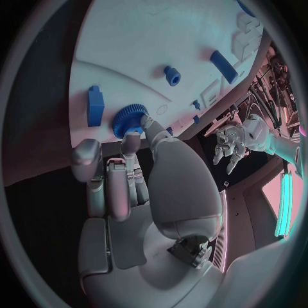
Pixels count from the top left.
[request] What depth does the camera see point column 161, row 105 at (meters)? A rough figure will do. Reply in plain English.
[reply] From the look of it, point column 161, row 105 is 0.14 metres from the camera.
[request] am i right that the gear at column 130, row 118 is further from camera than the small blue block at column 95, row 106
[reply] Yes.
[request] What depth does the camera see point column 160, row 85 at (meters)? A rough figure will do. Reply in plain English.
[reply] Looking through the camera, point column 160, row 85 is about 0.09 metres away.
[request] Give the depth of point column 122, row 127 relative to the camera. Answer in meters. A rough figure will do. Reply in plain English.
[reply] The camera is separated from point column 122, row 127 by 0.12 metres.
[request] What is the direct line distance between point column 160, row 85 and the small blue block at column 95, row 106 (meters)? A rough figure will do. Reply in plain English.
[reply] The vector from point column 160, row 85 to the small blue block at column 95, row 106 has a length of 0.07 metres.
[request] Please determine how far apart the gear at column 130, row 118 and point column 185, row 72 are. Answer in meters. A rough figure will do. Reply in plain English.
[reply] The direct distance between the gear at column 130, row 118 and point column 185, row 72 works out to 0.09 metres.
